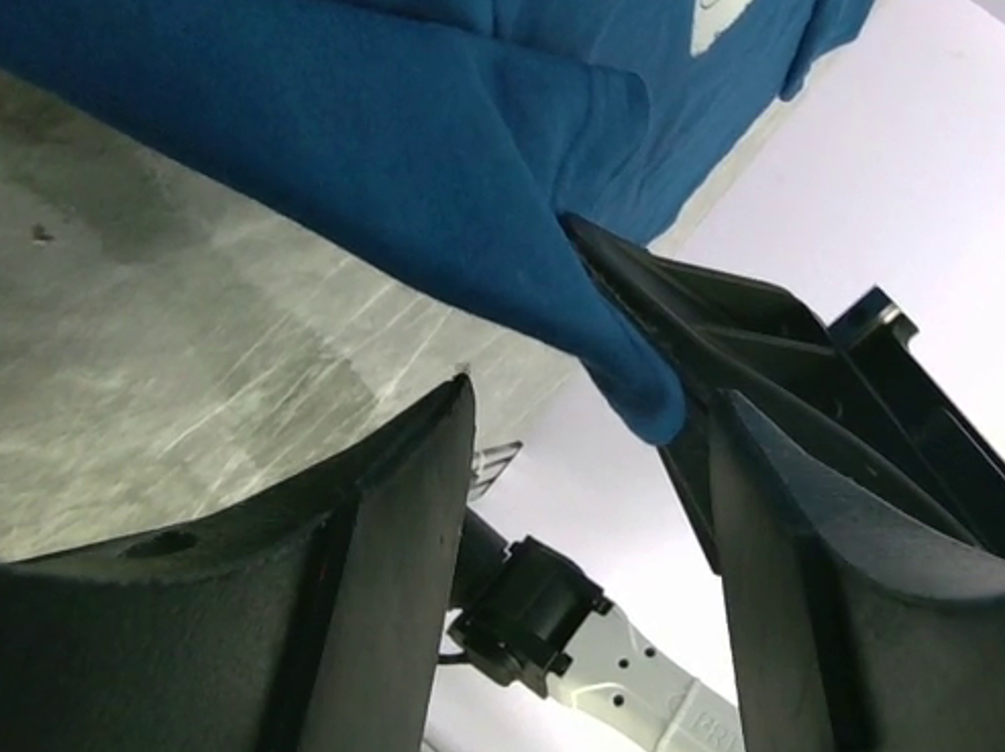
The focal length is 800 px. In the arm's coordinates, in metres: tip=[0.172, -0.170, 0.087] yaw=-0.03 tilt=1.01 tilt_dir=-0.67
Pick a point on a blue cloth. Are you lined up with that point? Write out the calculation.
Blue cloth: pixel (404, 23)
Where the gripper would land if lowered vertically: (465, 296)
Gap right in the picture ≈ 0.032 m, ignoring height (the point only appears left of the landing spot because of the viewpoint)
Gap up in the picture ≈ 0.012 m
Picture right, in the arm's axes = (cos(yaw), sin(yaw)) = (cos(-0.03), sin(-0.03)) = (1.000, -0.030)
Picture up, in the arm's axes = (-sin(yaw), cos(yaw)) = (0.030, 1.000)
Move = gap right × picture right + gap up × picture up = 0.032 × (1.000, -0.030) + 0.012 × (0.030, 1.000) = (0.032, 0.011) m
New position = tip + move = (0.172, -0.170) + (0.032, 0.011) = (0.204, -0.159) m
Distance to move = √(0.032² + 0.011²) = 0.034 m
Lined up (within 0.02 m)? 0.034 ≥ 0.02, so no
